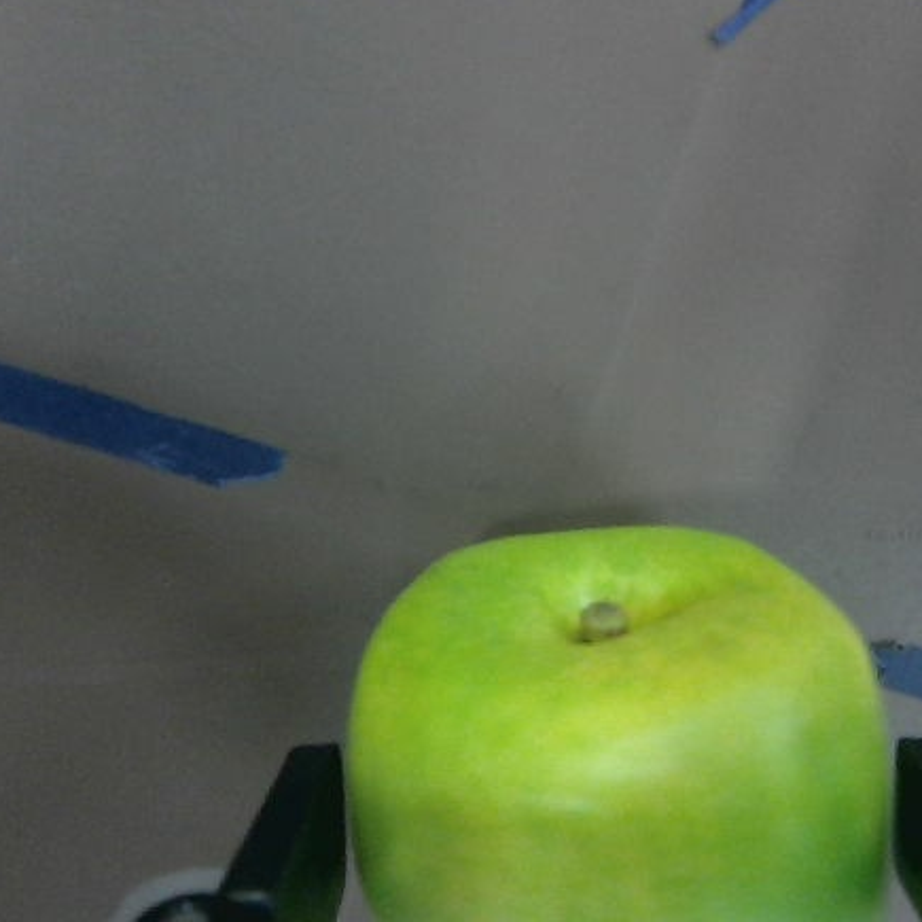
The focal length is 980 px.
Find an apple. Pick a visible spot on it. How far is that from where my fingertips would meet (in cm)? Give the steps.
Where the fingertips would meet: at (613, 769), depth ≈ 16.0 cm
Apple: at (617, 734), depth ≈ 12.6 cm
Forward = object depth − fingertip depth = 12.6 − 16.0 = -3.4 cm
Right of the fingertips ≈ -0.2 cm
Down from the fingertips ≈ -1.7 cm
Total distance = √(forward² + right² + down²) = √((-3.4)² + (-0.2)² + (-1.7)²) = 3.8 cm
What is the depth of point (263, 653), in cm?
18.1
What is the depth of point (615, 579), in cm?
15.5
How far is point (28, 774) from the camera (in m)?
0.18
